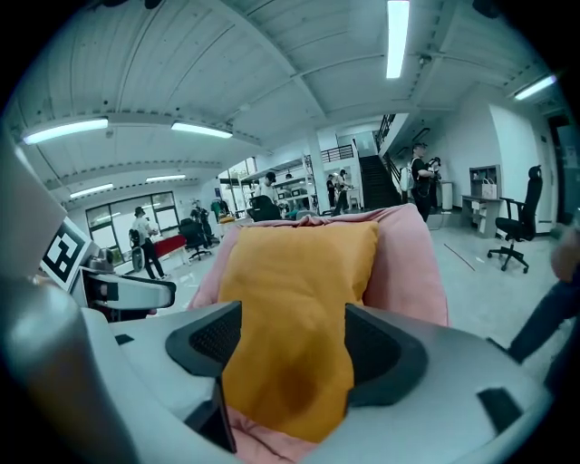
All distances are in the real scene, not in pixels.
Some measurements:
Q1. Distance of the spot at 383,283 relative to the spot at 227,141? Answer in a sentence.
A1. Taking depth into account, the spot at 227,141 and the spot at 383,283 are 396.6 cm apart.

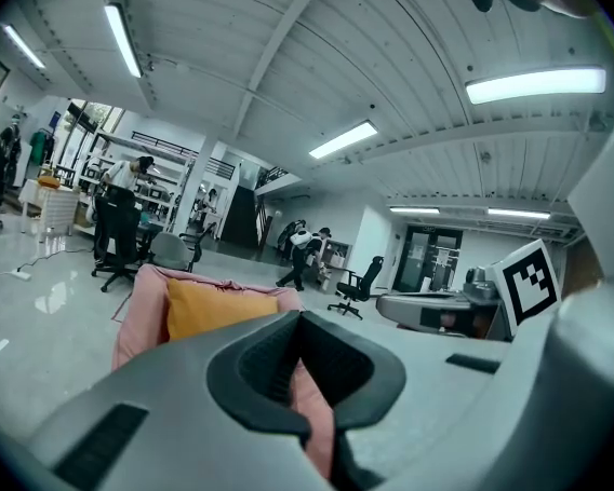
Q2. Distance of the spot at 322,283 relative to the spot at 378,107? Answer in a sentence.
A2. Taking depth into account, the spot at 378,107 and the spot at 322,283 are 354.4 cm apart.

